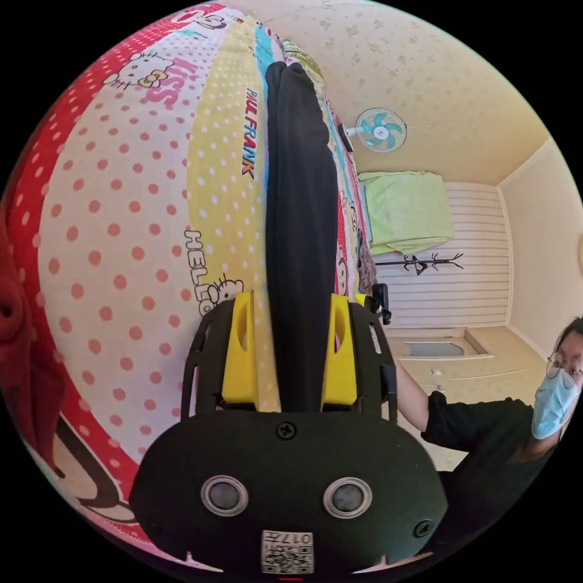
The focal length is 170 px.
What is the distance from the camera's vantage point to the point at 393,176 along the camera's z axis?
1.619 m

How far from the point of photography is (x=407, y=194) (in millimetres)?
1615

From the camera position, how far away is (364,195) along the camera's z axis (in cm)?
179.8

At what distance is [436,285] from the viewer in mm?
2018

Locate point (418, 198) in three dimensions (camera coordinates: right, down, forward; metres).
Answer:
(1.530, -1.206, 1.574)

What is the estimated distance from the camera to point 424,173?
1445mm

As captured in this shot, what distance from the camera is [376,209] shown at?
179.3cm

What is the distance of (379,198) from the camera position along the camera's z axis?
5.733 feet

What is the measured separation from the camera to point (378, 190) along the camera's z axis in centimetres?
173.2

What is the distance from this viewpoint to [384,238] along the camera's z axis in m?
1.852

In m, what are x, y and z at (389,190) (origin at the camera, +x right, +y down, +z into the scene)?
(1.177, -1.303, 1.682)
